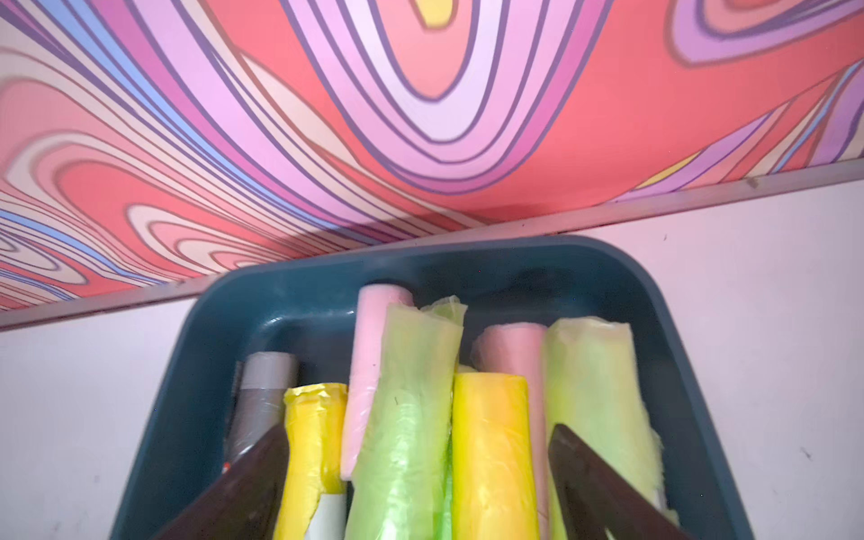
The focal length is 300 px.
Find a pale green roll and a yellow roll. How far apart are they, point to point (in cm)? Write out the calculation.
Pale green roll: at (400, 469), depth: about 16.3 cm
Yellow roll: at (493, 477), depth: about 15.4 cm
Difference in the image plane: about 4.8 cm
Depth difference = 16.3 - 15.4 = 0.9 cm
Total distance = sqrt(difference in the image plane^2 + depth difference^2) = sqrt(4.8^2 + 0.9^2) = 4.9 cm
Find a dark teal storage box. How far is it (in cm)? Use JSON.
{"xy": [280, 306], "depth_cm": 29.9}
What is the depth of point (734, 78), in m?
0.22
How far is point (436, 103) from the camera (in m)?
0.22
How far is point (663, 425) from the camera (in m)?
0.18
